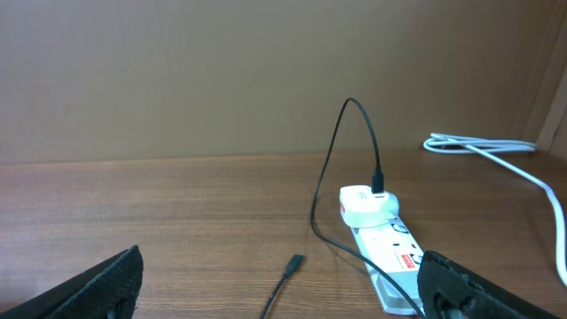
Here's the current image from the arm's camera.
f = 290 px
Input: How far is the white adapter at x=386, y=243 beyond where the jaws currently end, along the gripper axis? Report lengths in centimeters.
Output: 18.6
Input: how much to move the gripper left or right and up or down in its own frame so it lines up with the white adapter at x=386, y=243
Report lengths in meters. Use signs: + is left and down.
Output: -0.120, 0.152
